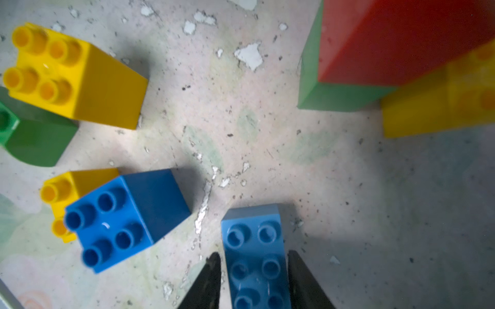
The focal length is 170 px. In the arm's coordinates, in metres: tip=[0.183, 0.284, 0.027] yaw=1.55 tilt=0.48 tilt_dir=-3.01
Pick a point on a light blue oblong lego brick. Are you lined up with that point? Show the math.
Light blue oblong lego brick: at (254, 241)
Spot straight below the gripper: (251, 259)
Offset right in the image ≈ 0.003 m
Offset up in the image ≈ 0.013 m
Image right, in the arm's axes = (cos(yaw), sin(yaw)) = (cos(1.55), sin(1.55)) = (0.021, 1.000)
Image up, in the arm's axes = (-sin(yaw), cos(yaw)) = (-1.000, 0.021)
Move = offset right * image right + offset up * image up = 0.003 * (0.021, 1.000) + 0.013 * (-1.000, 0.021) = (-0.013, 0.003) m
Goal = tip + move = (0.183, 0.284) + (-0.013, 0.003) = (0.170, 0.287) m
Distance to move = sqrt((-0.013)^2 + 0.003^2) = 0.013 m
Lined up (within 0.02 m)? 0.013 < 0.02, so yes
